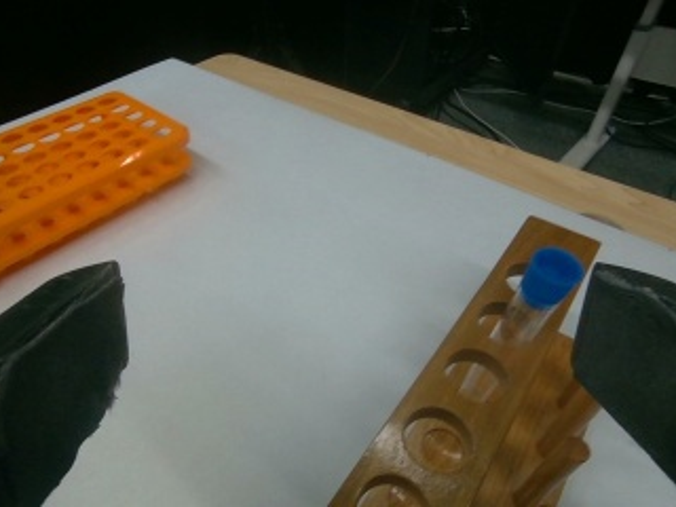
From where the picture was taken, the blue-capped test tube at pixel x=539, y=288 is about six inches away.
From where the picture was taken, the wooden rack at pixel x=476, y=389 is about seven inches away.
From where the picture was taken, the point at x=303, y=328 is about twelve inches away.
